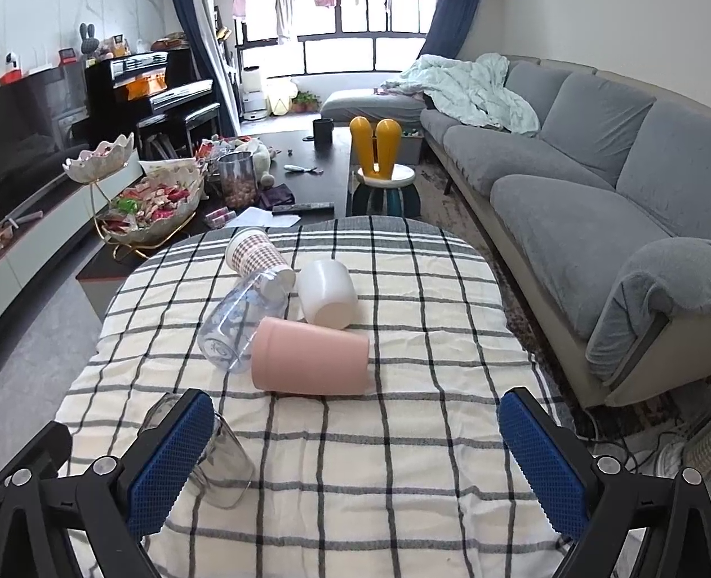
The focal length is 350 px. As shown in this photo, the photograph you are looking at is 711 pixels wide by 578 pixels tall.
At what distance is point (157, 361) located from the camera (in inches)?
14.75

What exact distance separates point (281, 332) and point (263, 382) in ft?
0.168

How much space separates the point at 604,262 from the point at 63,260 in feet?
8.174

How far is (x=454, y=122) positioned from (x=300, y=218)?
134.1cm

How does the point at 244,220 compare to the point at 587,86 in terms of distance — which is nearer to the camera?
the point at 244,220

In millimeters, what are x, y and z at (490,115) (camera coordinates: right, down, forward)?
(788, -1010, 1737)

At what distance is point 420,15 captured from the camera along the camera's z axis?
11.725 ft

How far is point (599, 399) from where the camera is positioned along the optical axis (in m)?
0.584

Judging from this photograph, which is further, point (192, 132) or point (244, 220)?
point (192, 132)

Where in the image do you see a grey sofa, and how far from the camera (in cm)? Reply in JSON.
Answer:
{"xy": [605, 176], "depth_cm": 118.5}

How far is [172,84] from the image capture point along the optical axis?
8.642 feet

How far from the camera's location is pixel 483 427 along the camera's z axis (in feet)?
0.998

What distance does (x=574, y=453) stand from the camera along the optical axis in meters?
0.066

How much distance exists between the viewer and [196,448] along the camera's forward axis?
0.288 ft

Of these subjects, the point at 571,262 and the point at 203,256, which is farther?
the point at 571,262

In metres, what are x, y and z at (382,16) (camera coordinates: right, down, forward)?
(0.363, -3.659, 3.607)

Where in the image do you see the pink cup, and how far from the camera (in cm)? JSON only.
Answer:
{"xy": [312, 356], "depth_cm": 31.1}

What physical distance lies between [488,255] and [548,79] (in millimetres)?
1337

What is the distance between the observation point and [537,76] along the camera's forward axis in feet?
5.671
